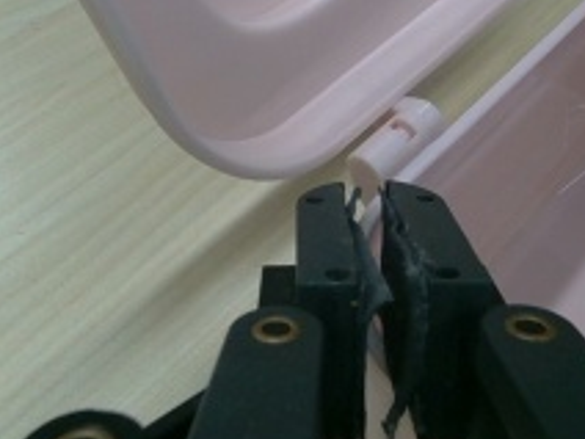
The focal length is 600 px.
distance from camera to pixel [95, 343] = 23 cm
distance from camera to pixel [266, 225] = 25 cm
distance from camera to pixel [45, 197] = 27 cm
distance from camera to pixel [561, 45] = 15 cm
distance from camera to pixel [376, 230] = 11 cm
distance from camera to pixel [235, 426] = 6 cm
